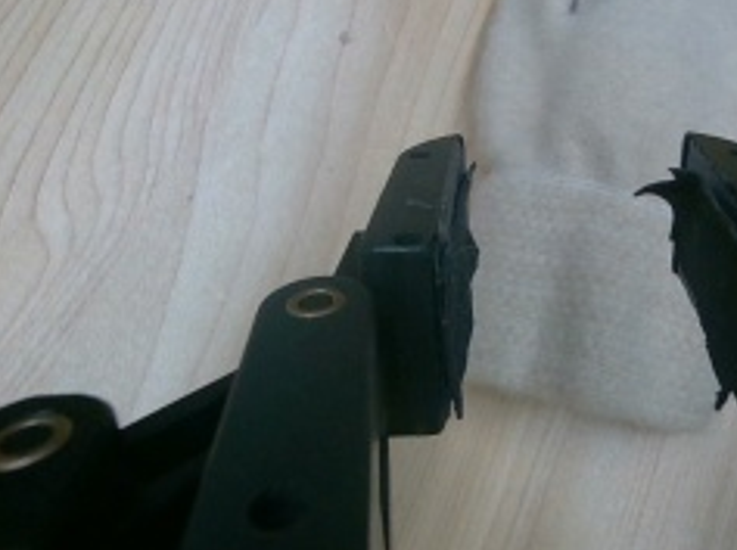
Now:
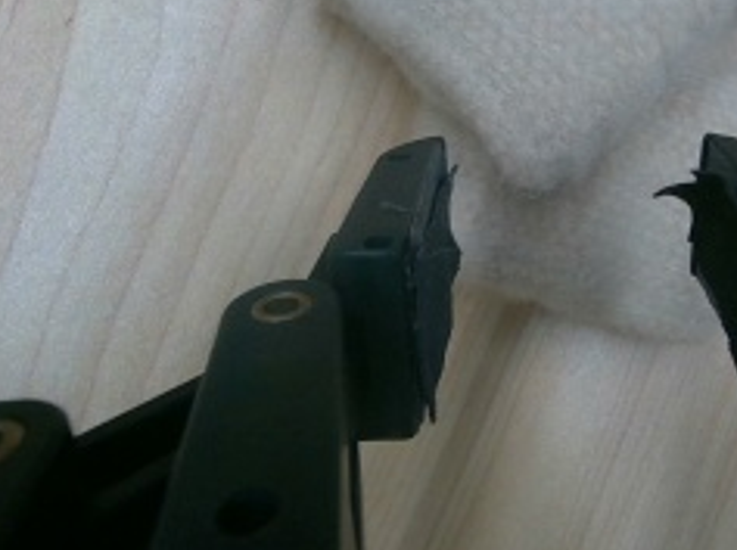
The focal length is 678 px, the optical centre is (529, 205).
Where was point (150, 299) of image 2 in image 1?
hidden
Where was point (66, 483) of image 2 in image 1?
on the gripper
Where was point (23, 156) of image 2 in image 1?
[155, 304]
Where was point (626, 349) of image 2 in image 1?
[638, 439]
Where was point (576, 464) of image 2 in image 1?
[602, 543]
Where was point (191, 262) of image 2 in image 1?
hidden
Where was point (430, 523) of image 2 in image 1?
out of view
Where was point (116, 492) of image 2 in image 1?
on the gripper
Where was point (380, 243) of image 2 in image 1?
on the gripper
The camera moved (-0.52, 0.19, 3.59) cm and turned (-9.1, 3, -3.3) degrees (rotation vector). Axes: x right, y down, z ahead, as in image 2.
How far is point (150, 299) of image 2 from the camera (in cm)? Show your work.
Same point in image 1: hidden, so can't triangulate
Depth ≈ 13.3 cm
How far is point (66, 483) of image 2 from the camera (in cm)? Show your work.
Same point in image 1: it moves with the camera, so can't triangulate
Depth ≈ 5.8 cm
